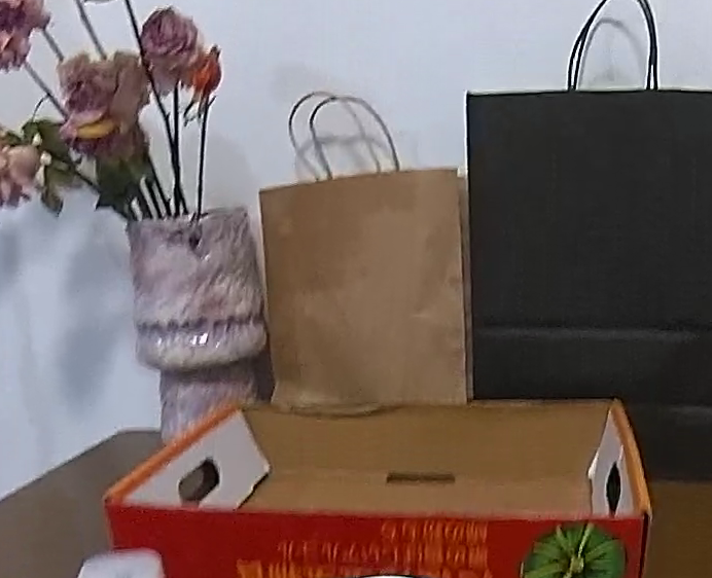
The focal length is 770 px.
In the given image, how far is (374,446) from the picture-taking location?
0.641m

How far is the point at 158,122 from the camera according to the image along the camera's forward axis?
2.743 feet

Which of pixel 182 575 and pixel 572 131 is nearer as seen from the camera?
pixel 182 575

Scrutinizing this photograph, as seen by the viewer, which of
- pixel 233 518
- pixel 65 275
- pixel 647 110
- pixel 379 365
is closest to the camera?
pixel 233 518

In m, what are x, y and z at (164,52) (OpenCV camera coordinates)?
(-0.158, -0.202, 0.607)

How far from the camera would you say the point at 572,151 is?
60.1 centimetres

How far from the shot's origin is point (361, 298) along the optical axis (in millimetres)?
717

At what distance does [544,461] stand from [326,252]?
28.5 cm

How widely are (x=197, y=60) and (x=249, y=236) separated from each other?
7.88 inches

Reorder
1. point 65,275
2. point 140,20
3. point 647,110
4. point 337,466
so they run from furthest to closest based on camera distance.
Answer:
point 65,275 > point 140,20 > point 337,466 > point 647,110

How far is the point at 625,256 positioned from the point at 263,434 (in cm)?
34.4

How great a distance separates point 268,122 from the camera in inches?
31.39

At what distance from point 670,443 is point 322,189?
1.295 ft

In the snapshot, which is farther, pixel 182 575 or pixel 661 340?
pixel 661 340

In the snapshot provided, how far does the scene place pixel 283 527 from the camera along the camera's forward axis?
0.419m

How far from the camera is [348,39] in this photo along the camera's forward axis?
2.486 ft

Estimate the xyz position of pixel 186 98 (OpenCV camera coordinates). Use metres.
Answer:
(-0.184, -0.214, 0.812)

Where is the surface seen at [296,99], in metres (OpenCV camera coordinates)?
(-0.062, -0.200, 0.784)

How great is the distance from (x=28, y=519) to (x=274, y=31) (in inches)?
21.26

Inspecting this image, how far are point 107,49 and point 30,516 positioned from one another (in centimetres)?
53.7

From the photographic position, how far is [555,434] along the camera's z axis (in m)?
0.600

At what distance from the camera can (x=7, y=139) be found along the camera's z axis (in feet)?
2.171

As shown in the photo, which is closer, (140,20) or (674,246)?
(674,246)
